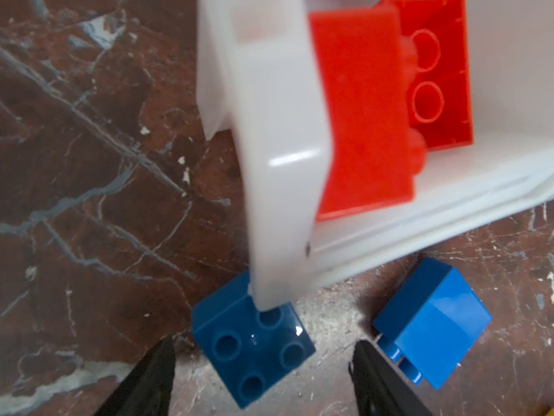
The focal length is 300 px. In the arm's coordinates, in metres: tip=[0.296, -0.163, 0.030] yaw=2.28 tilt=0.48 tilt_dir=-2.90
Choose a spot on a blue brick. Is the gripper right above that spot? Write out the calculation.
Blue brick: pixel (245, 364)
Where the gripper would land: (258, 354)
Offset right in the image ≈ -0.004 m
Offset up in the image ≈ -0.003 m
Image right, in the arm's axes = (cos(yaw), sin(yaw)) = (cos(2.28), sin(2.28)) = (-0.651, 0.759)
Image up, in the arm's axes = (-sin(yaw), cos(yaw)) = (-0.759, -0.651)
Move = offset right × image right + offset up × image up = -0.004 × (-0.651, 0.759) + (-0.003) × (-0.759, -0.651) = (0.005, -0.001) m
New position = tip + move = (0.296, -0.163) + (0.005, -0.001) = (0.301, -0.164) m
Distance to move = √(0.005² + (-0.001)²) = 0.005 m
Lined up (within 0.02 m)? 0.005 < 0.02, so yes
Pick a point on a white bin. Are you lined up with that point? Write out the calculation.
White bin: pixel (272, 112)
Where the gripper would land: (258, 354)
Offset right in the image ≈ -0.012 m (measured in the arm's xy plane; from this camera angle, the point appears right of the landing spot)
Offset up in the image ≈ 0.062 m
Image right, in the arm's axes = (cos(yaw), sin(yaw)) = (cos(2.28), sin(2.28)) = (-0.651, 0.759)
Image up, in the arm's axes = (-sin(yaw), cos(yaw)) = (-0.759, -0.651)
Move = offset right × image right + offset up × image up = -0.012 × (-0.651, 0.759) + 0.062 × (-0.759, -0.651) = (-0.039, -0.049) m
New position = tip + move = (0.296, -0.163) + (-0.039, -0.049) = (0.257, -0.212) m
Distance to move = √((-0.039)² + (-0.049)²) = 0.063 m
Lined up (within 0.02 m)? 0.063 ≥ 0.02, so no
